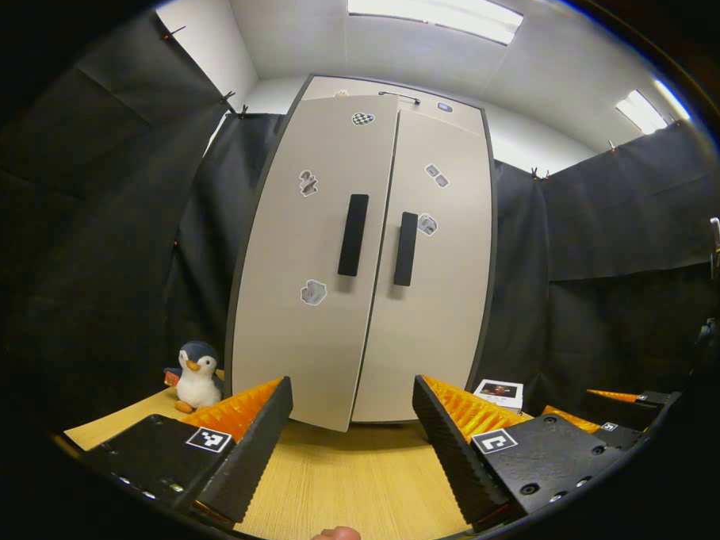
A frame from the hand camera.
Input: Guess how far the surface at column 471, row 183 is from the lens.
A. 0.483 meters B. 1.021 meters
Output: A. 0.483 meters
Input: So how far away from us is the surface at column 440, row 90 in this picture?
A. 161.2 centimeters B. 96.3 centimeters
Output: A. 161.2 centimeters
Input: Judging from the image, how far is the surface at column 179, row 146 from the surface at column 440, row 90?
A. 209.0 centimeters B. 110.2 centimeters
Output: A. 209.0 centimeters
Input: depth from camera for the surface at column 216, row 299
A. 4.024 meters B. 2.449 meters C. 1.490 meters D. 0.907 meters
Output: D. 0.907 meters
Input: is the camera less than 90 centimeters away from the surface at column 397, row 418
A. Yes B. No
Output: A. Yes
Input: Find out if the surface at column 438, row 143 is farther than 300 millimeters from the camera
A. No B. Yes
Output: B. Yes
